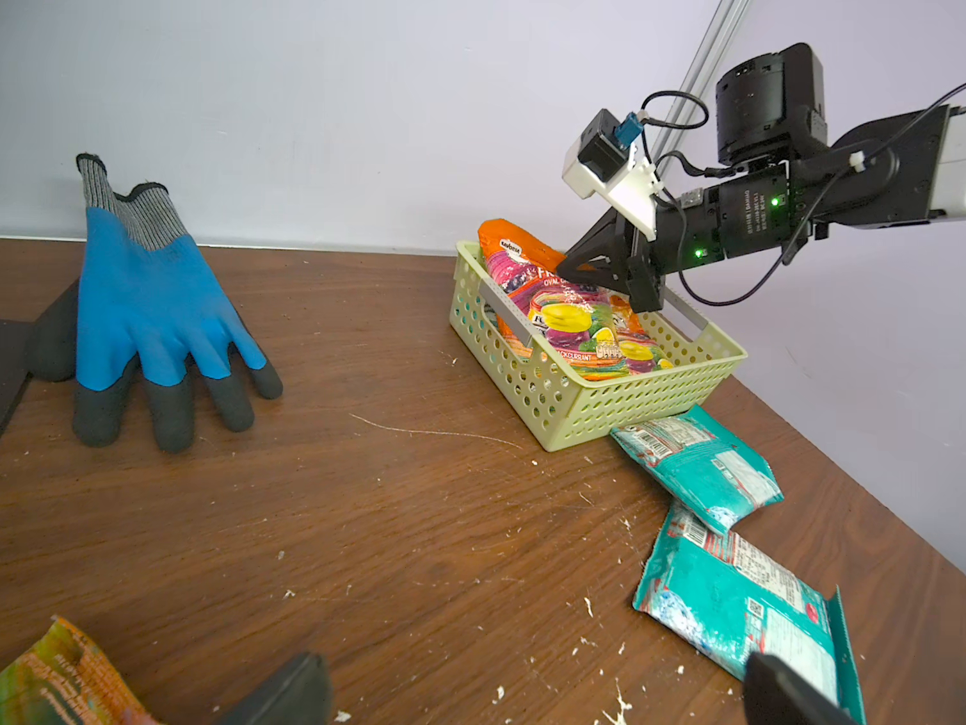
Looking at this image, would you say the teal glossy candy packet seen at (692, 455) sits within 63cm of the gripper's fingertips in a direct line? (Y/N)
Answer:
Y
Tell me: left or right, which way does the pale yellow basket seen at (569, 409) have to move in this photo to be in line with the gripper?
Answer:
Left
